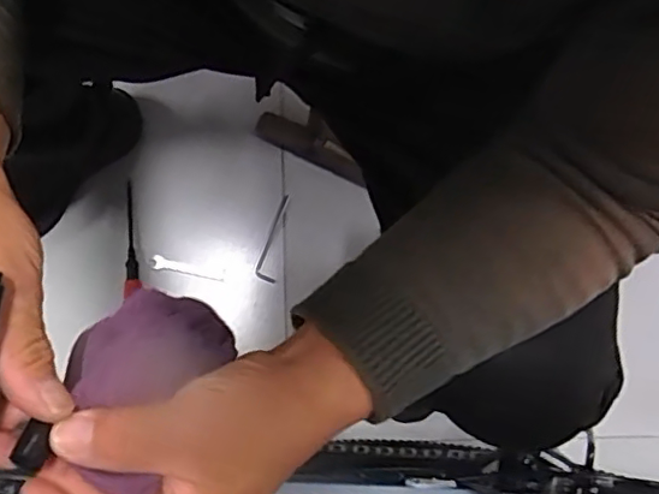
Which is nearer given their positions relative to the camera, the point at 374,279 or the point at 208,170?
the point at 374,279

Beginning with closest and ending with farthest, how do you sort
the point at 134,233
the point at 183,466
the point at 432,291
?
the point at 183,466 < the point at 432,291 < the point at 134,233

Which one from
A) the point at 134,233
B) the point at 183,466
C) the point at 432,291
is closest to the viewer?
the point at 183,466

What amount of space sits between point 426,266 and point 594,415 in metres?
0.187

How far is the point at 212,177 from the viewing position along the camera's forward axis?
3.003ft

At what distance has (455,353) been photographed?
342 millimetres

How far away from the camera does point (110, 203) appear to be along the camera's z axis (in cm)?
88.7

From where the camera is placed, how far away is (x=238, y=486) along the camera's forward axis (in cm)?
28.4

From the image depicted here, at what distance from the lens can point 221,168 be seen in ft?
3.011

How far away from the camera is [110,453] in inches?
10.81

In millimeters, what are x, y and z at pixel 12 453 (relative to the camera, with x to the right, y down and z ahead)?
(-132, 86, 271)

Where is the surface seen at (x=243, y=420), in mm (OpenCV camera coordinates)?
(-37, 74, 287)

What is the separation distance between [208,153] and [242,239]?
12.8 cm

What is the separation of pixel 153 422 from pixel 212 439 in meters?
0.026

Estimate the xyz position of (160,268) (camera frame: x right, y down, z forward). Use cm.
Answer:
(-22.8, 2.9, 89.5)

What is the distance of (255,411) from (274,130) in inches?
26.47

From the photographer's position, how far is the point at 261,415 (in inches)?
11.36

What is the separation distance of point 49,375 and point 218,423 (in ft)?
0.241

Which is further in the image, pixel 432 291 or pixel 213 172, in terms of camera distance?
pixel 213 172

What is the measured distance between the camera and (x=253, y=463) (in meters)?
0.285

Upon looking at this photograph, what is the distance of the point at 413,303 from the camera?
0.329 meters

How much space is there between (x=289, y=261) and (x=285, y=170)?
12.7 cm

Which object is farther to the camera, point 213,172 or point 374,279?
point 213,172
